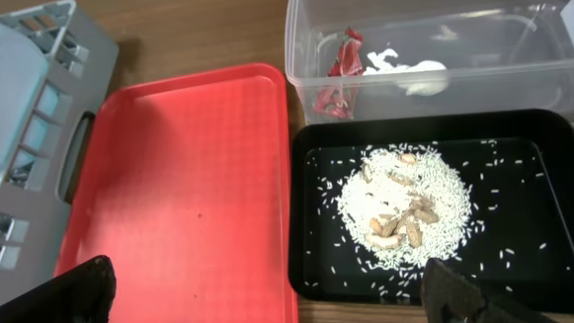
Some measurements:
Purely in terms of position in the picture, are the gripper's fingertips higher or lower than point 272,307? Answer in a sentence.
In the picture, the gripper's fingertips appear higher than point 272,307.
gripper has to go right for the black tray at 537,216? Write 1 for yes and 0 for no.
1
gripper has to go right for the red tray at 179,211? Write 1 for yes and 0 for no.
0
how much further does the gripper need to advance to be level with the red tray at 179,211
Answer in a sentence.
The along-axis distance from the fingertips to the red tray at 179,211 works out to 10 inches.
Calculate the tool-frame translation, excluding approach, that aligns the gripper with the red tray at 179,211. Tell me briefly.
You'd move 4 inches to the left and 6 inches down.
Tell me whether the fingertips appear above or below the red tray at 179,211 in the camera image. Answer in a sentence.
The fingertips appear below the red tray at 179,211 in the camera image.
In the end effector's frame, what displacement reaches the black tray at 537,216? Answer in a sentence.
Move the gripper 10 inches to the right, 4 inches down and 7 inches forward.
